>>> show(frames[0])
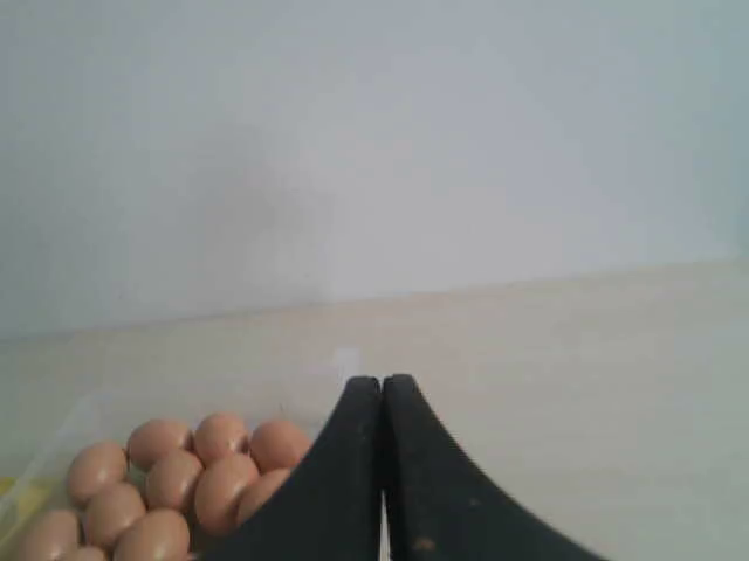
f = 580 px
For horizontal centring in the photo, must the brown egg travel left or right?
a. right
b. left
a
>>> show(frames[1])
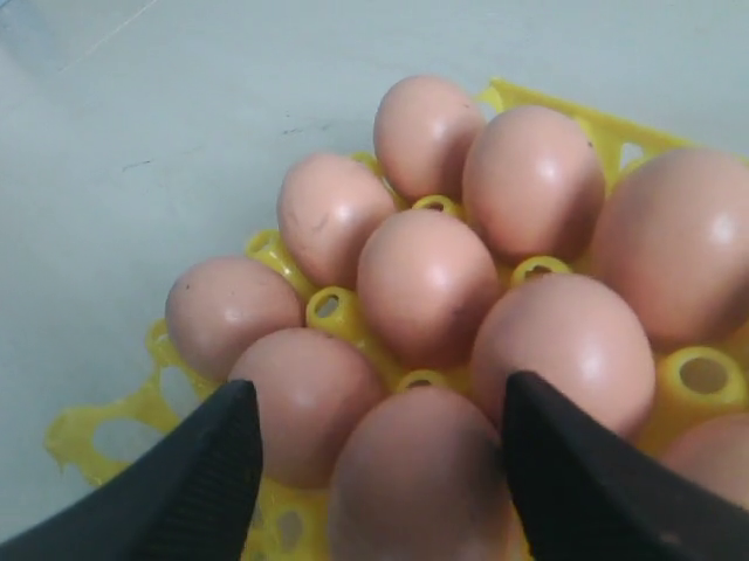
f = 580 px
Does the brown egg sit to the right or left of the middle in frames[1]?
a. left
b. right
b
